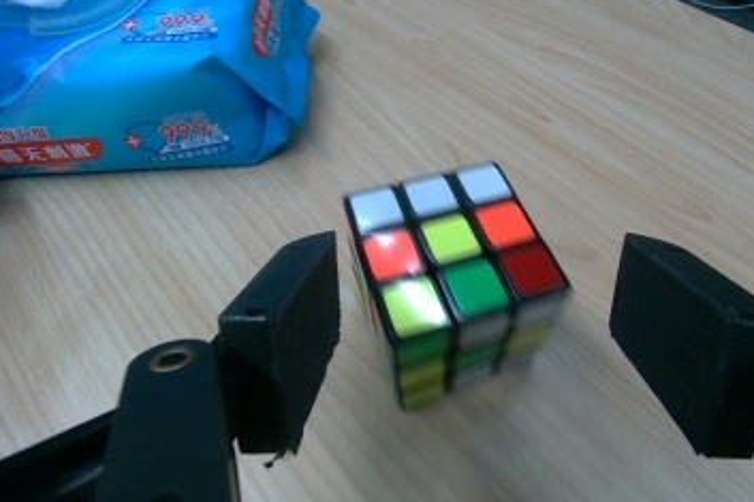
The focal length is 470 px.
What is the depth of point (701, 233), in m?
0.216
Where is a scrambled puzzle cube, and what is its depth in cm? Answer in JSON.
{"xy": [466, 285], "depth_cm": 12.9}
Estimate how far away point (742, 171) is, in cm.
24.2
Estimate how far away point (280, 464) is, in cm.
15.3
